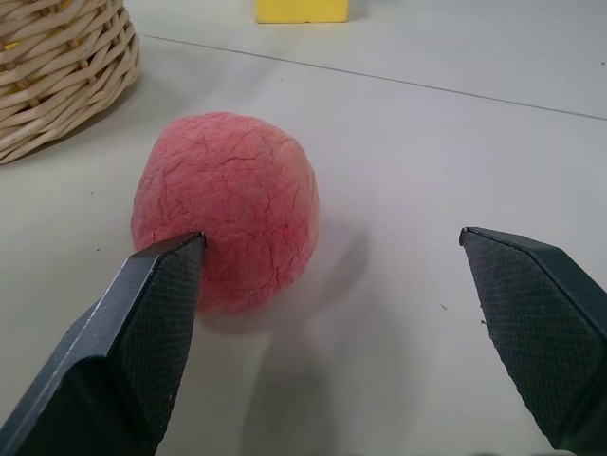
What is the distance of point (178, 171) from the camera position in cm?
10.3

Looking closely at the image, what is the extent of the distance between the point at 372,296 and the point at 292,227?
5.1cm

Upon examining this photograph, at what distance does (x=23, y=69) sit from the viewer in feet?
0.573

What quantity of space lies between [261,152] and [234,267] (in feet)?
0.110

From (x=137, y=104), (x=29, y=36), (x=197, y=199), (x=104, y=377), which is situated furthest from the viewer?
(x=137, y=104)

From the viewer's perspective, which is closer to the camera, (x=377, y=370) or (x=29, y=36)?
(x=377, y=370)

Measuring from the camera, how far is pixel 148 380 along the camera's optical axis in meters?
0.065

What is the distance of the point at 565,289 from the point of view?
0.213 feet

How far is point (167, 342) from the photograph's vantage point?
7.3 centimetres

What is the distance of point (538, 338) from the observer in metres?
0.071

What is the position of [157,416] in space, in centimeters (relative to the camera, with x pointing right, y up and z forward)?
(-2.5, -3.4, 6.7)

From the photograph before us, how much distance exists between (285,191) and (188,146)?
0.031 m

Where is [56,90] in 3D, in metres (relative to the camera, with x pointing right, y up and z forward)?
(-0.124, 0.070, 0.190)

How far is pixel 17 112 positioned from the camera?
0.184 meters

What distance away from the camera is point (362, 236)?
0.160m

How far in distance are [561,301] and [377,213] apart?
106 millimetres

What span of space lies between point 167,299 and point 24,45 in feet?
0.557

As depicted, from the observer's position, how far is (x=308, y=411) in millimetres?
113

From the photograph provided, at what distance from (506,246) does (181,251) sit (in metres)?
0.072

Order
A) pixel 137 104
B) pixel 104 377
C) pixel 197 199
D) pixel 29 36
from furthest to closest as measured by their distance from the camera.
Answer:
pixel 137 104 > pixel 29 36 > pixel 197 199 > pixel 104 377

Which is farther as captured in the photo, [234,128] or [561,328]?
[234,128]

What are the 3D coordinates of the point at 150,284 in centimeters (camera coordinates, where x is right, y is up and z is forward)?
(-2.7, -1.0, 6.8)

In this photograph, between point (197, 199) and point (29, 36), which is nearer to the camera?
point (197, 199)
